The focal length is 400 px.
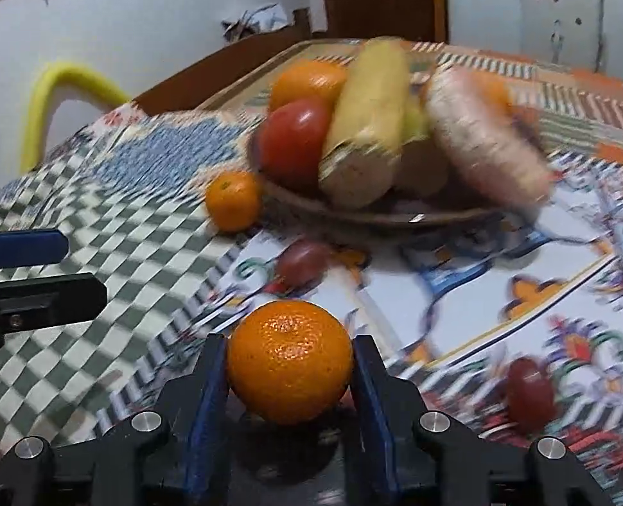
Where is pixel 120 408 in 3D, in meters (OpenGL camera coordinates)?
(-0.078, -0.065, -0.141)

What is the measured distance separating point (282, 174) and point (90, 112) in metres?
1.369

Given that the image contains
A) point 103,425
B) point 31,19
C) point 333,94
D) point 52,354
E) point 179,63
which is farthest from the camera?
point 179,63

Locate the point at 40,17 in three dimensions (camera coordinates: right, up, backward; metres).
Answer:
(-0.876, 0.782, -0.907)

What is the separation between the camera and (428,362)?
14.5 cm

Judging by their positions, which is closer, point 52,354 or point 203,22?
point 52,354

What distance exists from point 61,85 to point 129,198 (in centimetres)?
120.0

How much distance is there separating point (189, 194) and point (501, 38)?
203.6 centimetres

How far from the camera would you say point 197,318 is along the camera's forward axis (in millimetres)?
176

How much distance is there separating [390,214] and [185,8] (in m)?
1.813

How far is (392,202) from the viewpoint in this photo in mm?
205

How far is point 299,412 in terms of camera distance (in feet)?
0.333

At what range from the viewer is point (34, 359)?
0.525ft

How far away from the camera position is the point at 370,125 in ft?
0.552

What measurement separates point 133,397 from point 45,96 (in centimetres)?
129.6

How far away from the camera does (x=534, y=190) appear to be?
161mm

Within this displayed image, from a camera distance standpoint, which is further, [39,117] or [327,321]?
[39,117]

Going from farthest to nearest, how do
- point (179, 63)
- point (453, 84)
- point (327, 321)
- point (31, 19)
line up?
point (179, 63) → point (31, 19) → point (453, 84) → point (327, 321)

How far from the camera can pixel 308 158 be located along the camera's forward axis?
0.198 meters

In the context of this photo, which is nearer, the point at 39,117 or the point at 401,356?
the point at 401,356

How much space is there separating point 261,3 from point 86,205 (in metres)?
2.238

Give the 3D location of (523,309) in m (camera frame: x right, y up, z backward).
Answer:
(0.095, -0.025, -0.159)

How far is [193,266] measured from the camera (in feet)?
0.673
